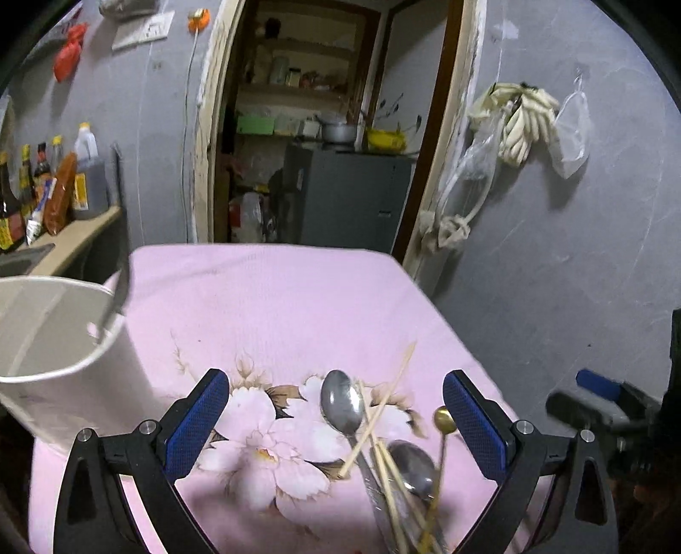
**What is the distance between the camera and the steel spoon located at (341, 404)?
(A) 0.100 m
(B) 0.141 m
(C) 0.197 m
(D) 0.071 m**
(C) 0.197 m

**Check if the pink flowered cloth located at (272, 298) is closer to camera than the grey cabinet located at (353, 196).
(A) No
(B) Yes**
(B) Yes

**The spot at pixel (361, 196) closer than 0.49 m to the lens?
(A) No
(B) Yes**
(A) No

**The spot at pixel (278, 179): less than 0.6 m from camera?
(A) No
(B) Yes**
(A) No

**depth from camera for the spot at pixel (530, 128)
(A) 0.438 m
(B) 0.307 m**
(A) 0.438 m

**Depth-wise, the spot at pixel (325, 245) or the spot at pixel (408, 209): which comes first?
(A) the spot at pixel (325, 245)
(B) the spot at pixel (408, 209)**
(B) the spot at pixel (408, 209)

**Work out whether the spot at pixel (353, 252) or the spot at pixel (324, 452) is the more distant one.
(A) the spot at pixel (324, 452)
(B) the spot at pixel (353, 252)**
(B) the spot at pixel (353, 252)

